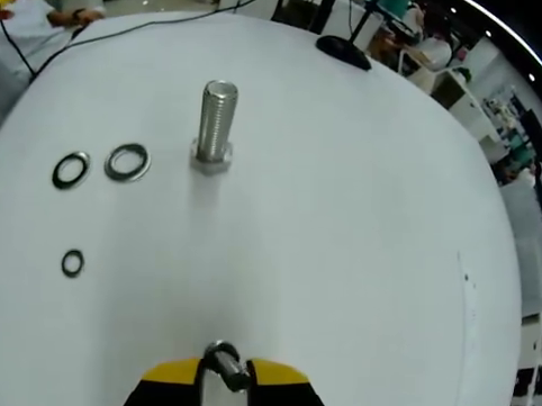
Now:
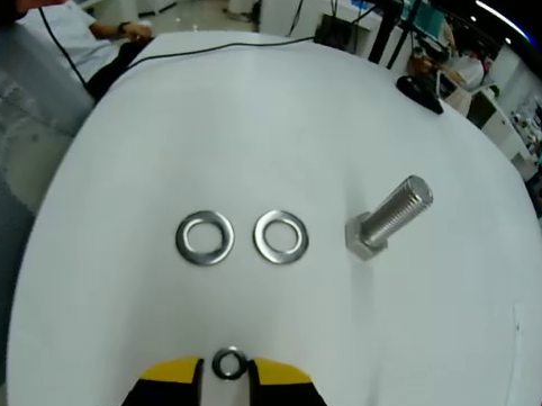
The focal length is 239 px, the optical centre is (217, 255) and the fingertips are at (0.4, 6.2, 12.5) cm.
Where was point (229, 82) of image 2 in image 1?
[147, 57]
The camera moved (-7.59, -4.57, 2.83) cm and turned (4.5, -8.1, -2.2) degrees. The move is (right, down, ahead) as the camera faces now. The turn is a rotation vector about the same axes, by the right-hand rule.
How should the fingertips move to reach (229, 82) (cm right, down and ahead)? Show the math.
In image 1: (147, 57)
Lens distortion: too large to triangulate
Estimated depth: about 20.5 cm
Right of the camera: about 1.3 cm
Down from the camera: about -18.3 cm
From the fingertips = (right, down, depth) - fingertips = (1.3, -18.3, 20.5) - (0.4, 6.2, 12.5) = (0.9, -24.5, 8.0) cm
Between the fingers? no
